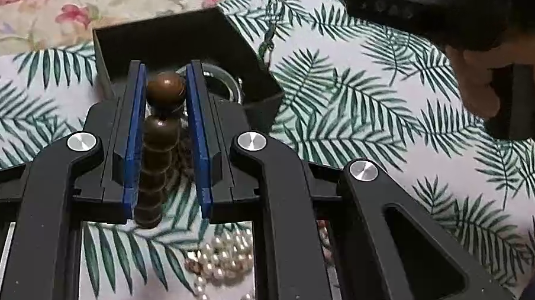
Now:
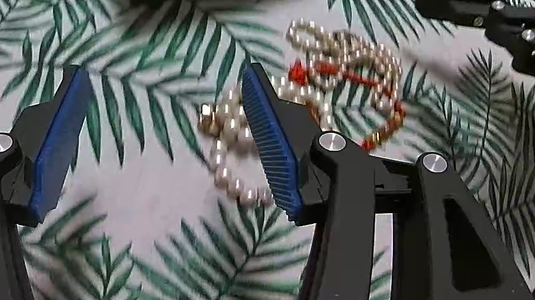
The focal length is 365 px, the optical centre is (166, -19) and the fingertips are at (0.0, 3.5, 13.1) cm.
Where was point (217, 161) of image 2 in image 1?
[198, 290]
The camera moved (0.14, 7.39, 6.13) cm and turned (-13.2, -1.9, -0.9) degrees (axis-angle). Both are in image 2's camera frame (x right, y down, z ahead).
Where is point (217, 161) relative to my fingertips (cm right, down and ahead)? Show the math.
In image 1: (198, 290)
Lens distortion: too large to triangulate
Estimated depth ~ 15.6 cm
Right of the camera ~ 2.4 cm
Down from the camera ~ 8.5 cm
Offset = (right, down, depth) - fingertips = (2.4, 8.5, 15.6) - (0.0, 3.5, 13.1) = (2.4, 5.0, 2.5) cm
Between the fingers? no
